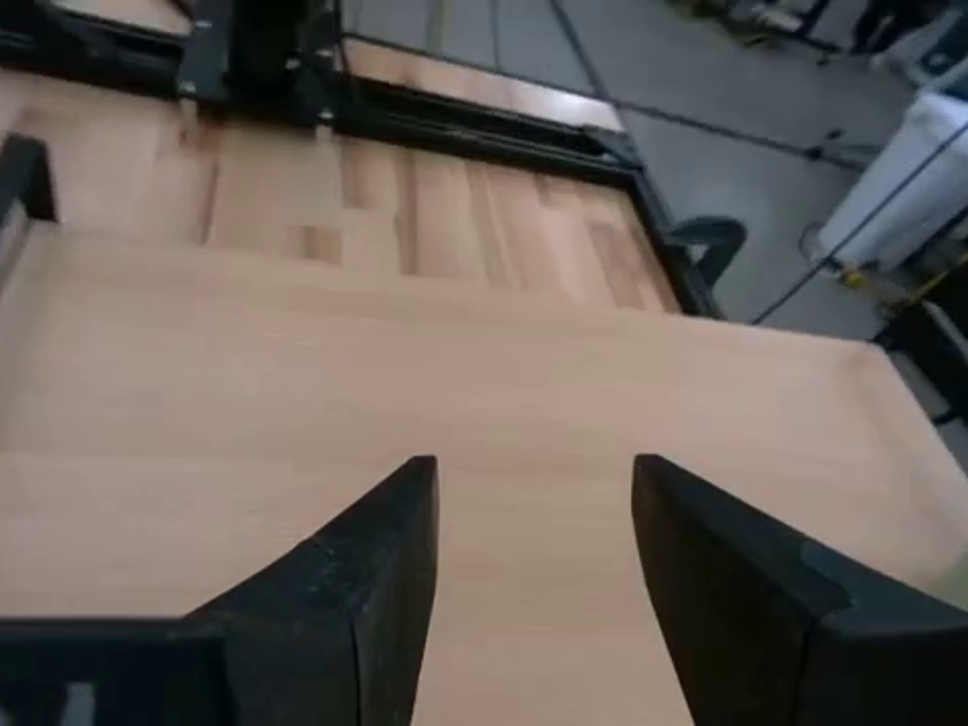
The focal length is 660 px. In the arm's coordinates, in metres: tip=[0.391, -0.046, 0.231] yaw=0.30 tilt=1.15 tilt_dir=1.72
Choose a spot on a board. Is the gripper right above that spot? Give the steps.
Board: at (444, 404)
Spot straight below the gripper: (408, 674)
Gap right in the picture ≈ 0.006 m
Gap up in the picture ≈ 0.096 m
Picture right, in the arm's axes = (cos(yaw), sin(yaw)) = (cos(0.30), sin(0.30)) = (0.955, 0.296)
Picture up, in the arm's axes = (-sin(yaw), cos(yaw)) = (-0.296, 0.955)
Move = gap right × picture right + gap up × picture up = 0.006 × (0.955, 0.296) + 0.096 × (-0.296, 0.955) = (-0.023, 0.093) m
New position = tip + move = (0.391, -0.046) + (-0.023, 0.093) = (0.368, 0.047) m
Distance to move = √((-0.023)² + 0.093²) = 0.096 m
Lined up (within 0.02 m)? 0.096 ≥ 0.02, so no
